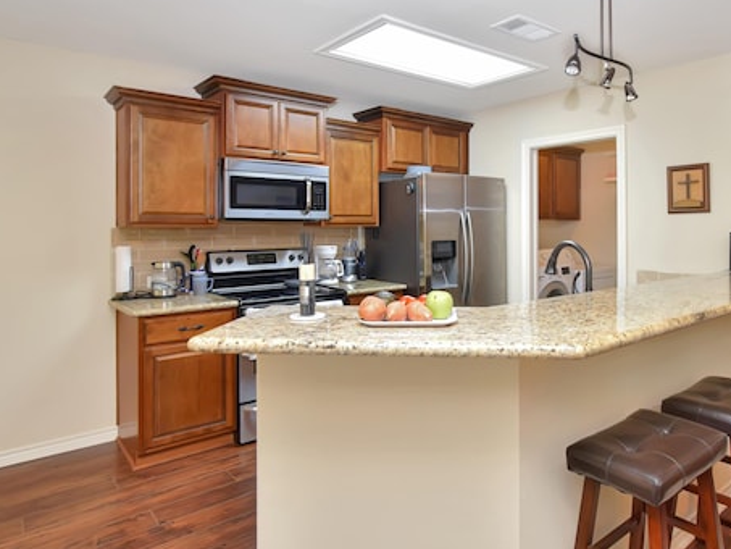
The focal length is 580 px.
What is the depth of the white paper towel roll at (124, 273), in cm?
355.7
